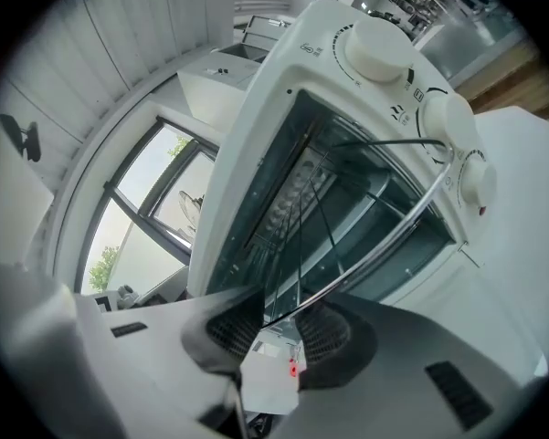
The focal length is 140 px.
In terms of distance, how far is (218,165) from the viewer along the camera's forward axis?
89 millimetres

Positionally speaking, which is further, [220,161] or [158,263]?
[158,263]

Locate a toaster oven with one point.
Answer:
(371,50)

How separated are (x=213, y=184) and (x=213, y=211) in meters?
0.023

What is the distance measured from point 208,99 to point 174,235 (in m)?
1.125

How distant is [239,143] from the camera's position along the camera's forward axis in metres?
0.078

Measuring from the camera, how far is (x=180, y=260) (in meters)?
0.937

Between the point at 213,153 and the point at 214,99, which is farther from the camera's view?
the point at 213,153

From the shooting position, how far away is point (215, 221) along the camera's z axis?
0.359 feet

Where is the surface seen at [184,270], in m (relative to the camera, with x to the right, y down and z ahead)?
(-0.144, 0.082, 0.194)

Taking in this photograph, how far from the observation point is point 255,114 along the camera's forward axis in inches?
2.71

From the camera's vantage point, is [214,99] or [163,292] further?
[214,99]

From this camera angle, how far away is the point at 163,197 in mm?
1054

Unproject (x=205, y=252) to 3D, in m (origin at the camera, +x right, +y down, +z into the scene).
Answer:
(-0.070, 0.033, 0.129)

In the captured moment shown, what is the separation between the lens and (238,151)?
8.1 centimetres

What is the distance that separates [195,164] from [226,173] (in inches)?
55.27

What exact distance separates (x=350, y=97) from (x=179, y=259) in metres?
1.238

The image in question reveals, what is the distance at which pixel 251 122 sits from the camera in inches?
2.81
